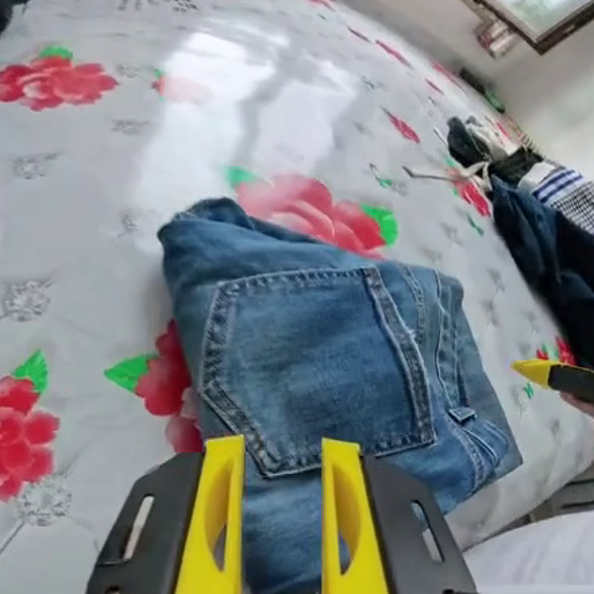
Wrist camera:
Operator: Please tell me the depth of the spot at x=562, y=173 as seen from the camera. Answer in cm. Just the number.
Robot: 111.9
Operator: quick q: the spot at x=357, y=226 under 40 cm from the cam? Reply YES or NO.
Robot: NO.
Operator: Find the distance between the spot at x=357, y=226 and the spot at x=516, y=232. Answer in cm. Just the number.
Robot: 62.7
